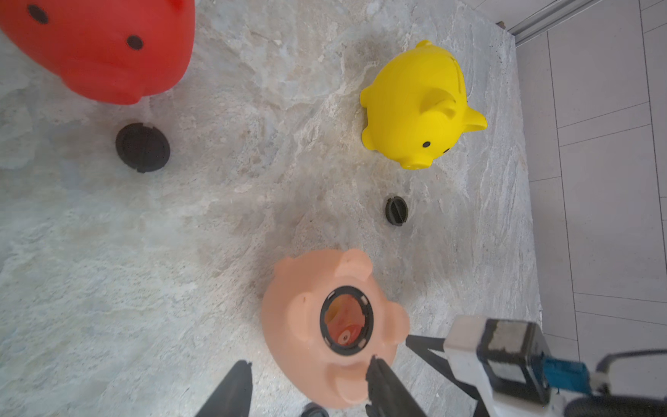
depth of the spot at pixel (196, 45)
About 22.0 centimeters.
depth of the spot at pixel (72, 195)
About 16.2 centimeters.
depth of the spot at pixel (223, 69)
About 23.2 centimeters.
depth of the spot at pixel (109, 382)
About 16.1 centimeters.
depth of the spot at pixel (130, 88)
About 15.1 centimeters.
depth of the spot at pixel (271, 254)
About 24.1 centimeters.
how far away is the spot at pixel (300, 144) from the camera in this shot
About 27.1 centimeters.
